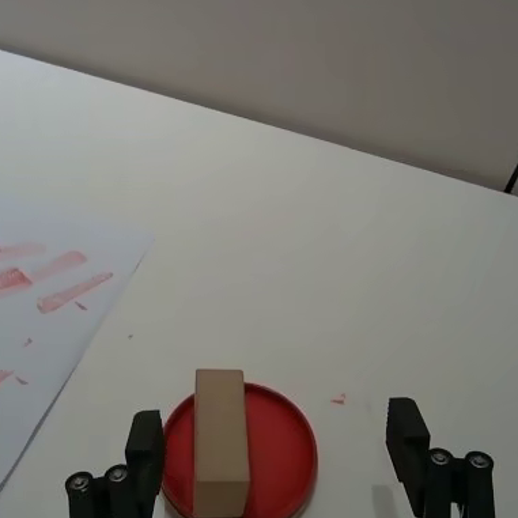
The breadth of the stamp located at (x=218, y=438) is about 19 millimetres.
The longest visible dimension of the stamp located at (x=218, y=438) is 56 millimetres.
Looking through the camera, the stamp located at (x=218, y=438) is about 197 millimetres away.
